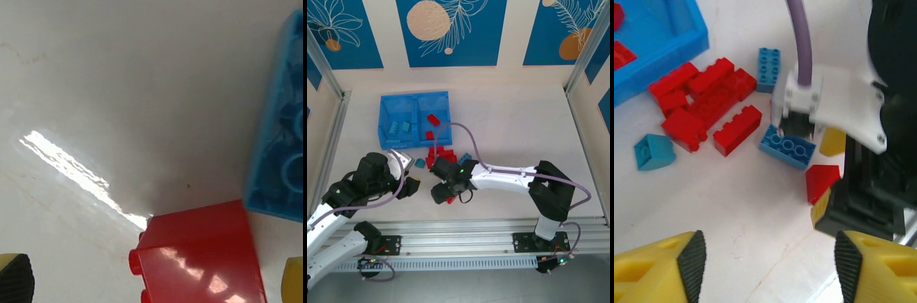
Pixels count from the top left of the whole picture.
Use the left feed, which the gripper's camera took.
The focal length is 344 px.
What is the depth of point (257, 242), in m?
0.14
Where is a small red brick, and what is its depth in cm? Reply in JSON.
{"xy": [201, 267], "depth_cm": 11.1}
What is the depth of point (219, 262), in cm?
11.0
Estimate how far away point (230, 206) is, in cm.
13.2
